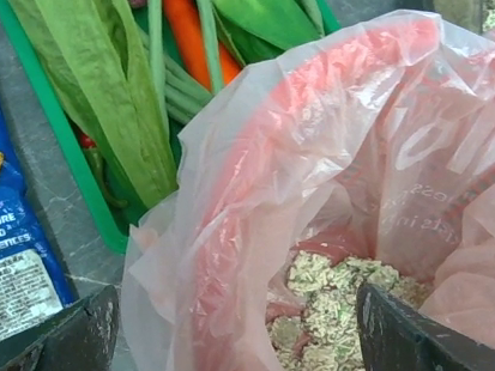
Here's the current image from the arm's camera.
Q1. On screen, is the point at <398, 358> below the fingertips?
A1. Yes.

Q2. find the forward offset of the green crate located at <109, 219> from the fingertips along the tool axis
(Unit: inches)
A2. Something like 5.0 in.

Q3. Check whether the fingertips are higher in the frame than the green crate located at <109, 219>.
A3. No.

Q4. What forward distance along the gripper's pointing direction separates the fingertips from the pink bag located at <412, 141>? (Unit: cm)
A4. 12.2 cm or so.

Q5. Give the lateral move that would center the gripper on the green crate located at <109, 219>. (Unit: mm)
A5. Should be 84 mm to the left.

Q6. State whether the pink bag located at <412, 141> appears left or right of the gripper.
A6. Right for the pink bag located at <412, 141>.

